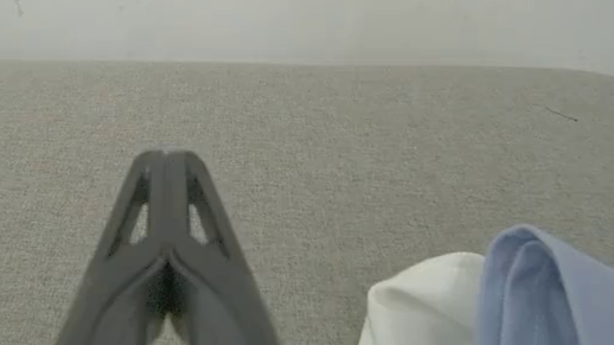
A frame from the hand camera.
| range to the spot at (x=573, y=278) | 22 centimetres |
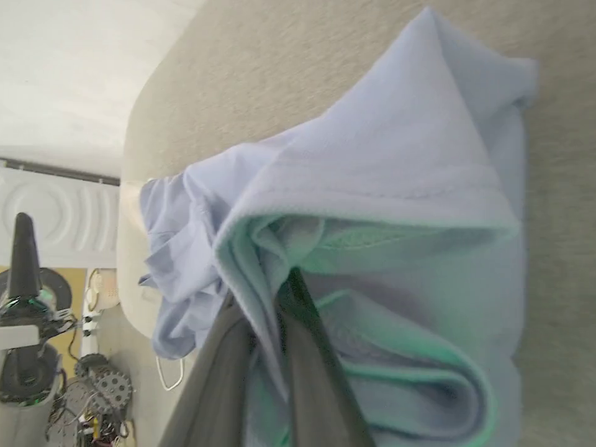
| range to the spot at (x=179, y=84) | 38 centimetres |
